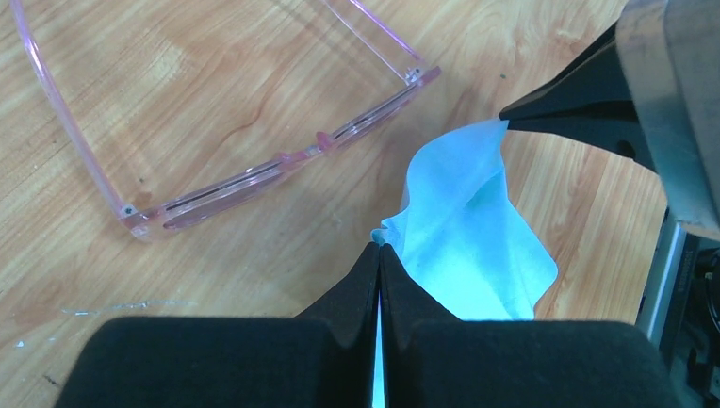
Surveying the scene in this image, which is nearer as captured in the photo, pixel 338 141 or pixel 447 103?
pixel 338 141

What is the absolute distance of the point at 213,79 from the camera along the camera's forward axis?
0.20 m

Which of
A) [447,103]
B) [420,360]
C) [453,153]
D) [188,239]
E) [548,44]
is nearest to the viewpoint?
[420,360]

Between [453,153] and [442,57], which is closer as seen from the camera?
[453,153]

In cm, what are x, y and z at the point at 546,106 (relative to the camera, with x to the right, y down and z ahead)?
(8.0, -4.1, 16.9)

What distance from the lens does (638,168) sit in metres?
0.27

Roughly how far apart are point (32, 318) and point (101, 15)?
0.13 meters

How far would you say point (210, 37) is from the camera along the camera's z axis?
0.658ft

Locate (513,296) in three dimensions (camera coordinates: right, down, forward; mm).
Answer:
(80, 48, 208)

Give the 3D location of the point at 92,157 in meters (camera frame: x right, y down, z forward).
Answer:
(-0.110, -0.019, 0.172)

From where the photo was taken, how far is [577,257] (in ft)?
0.78

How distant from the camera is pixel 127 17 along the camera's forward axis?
0.625 ft

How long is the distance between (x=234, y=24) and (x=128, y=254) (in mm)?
121

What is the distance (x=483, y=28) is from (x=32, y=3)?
0.24 meters

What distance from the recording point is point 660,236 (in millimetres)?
272

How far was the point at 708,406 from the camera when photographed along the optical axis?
0.771ft

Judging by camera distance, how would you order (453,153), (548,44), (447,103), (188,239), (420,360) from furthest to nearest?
1. (548,44)
2. (447,103)
3. (453,153)
4. (188,239)
5. (420,360)

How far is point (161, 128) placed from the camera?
0.18 m

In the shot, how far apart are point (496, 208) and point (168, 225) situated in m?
0.16

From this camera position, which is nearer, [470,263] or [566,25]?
[470,263]

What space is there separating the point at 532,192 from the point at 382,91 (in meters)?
0.11

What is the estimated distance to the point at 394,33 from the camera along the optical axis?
23.6 centimetres

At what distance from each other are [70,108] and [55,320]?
8.6cm
